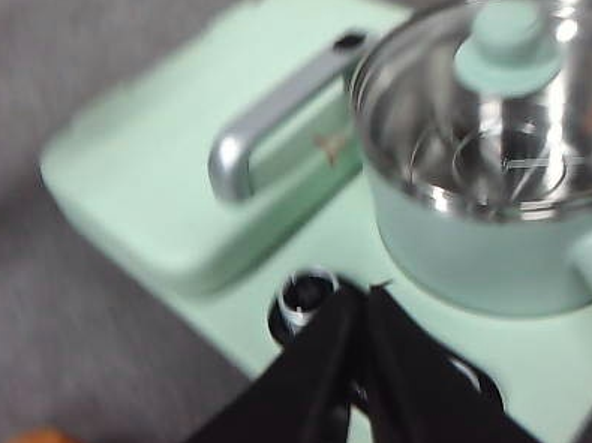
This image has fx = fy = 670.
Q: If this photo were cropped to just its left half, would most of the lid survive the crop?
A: no
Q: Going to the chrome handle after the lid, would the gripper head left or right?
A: left
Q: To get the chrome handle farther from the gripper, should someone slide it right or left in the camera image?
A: left
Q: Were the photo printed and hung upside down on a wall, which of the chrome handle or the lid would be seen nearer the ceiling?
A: the chrome handle
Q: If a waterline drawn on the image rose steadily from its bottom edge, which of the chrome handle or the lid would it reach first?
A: the chrome handle
